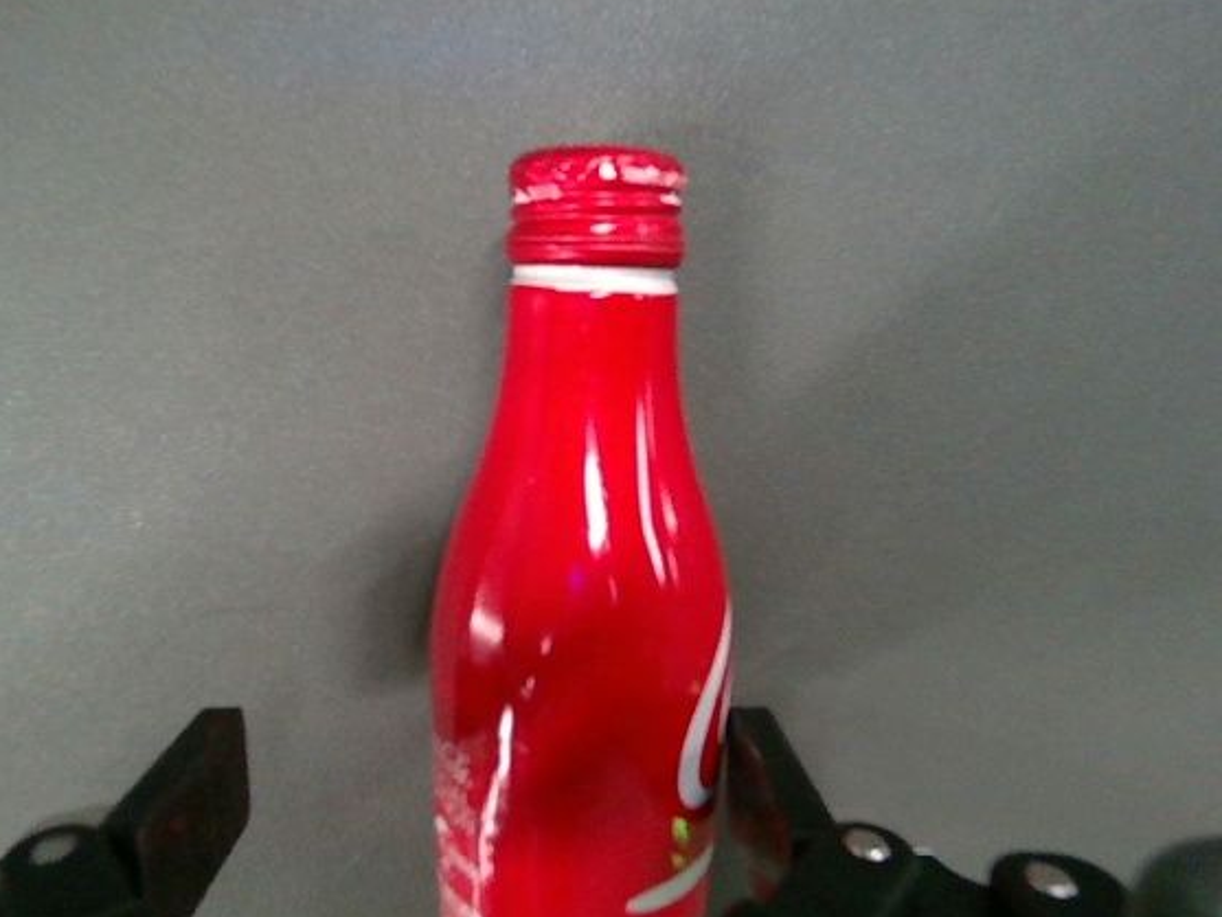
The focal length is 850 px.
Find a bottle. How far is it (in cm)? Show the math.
Position in the image: (580, 615)
Edges: (446, 553), (718, 553)
Span in pixels = 718 - 446 = 272 px
Real span: about 4.3 cm
Distance = focal length * real span / span in pixels = 850 * 4.3 / 272 = 13.4 cm
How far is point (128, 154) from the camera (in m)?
0.155
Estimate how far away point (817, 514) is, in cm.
17.0
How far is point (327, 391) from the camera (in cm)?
16.3
